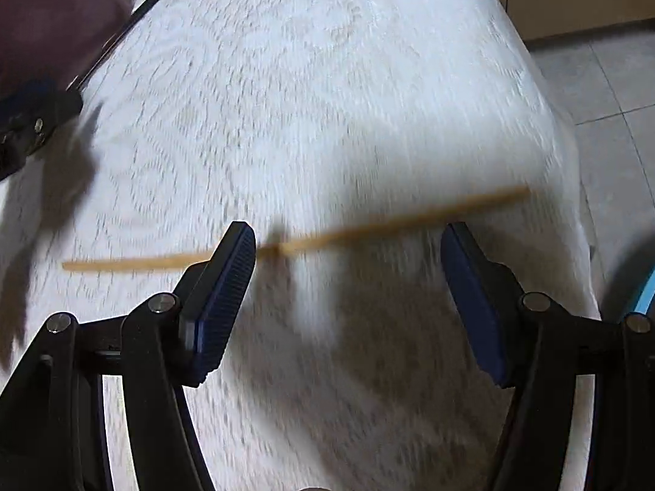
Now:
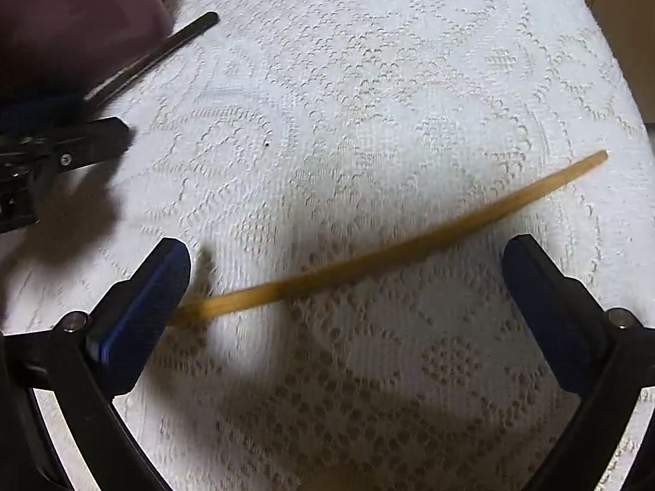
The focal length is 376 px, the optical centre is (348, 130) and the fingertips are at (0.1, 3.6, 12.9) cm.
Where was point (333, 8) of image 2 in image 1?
out of view
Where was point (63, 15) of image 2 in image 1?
[46, 26]
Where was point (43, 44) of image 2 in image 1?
[35, 51]
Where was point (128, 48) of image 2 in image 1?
[98, 36]
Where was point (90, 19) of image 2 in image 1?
[67, 24]
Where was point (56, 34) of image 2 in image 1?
[43, 41]
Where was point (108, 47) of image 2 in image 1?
[83, 39]
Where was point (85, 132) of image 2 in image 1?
[53, 100]
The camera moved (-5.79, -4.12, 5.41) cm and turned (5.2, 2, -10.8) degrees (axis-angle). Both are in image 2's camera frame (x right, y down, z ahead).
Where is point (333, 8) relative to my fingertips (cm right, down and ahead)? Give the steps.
Match in image 1: out of view, so can't triangulate
Depth: about 18.2 cm
Right of the camera: about -0.7 cm
Down from the camera: about -6.1 cm
Offset = (right, down, depth) - fingertips = (-0.7, -6.1, 18.2) - (0.1, 3.6, 12.9) = (-0.8, -9.7, 5.3) cm
Is that point where the fingertips would close? no
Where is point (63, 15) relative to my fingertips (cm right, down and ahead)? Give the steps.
Match in image 1: (46, 26)
Lens distortion: too large to triangulate
Depth: about 14.6 cm
Right of the camera: about -14.7 cm
Down from the camera: about -5.9 cm
Offset = (right, down, depth) - fingertips = (-14.7, -5.9, 14.6) - (0.1, 3.6, 12.9) = (-14.8, -9.5, 1.7) cm
Is that point where the fingertips would close? no
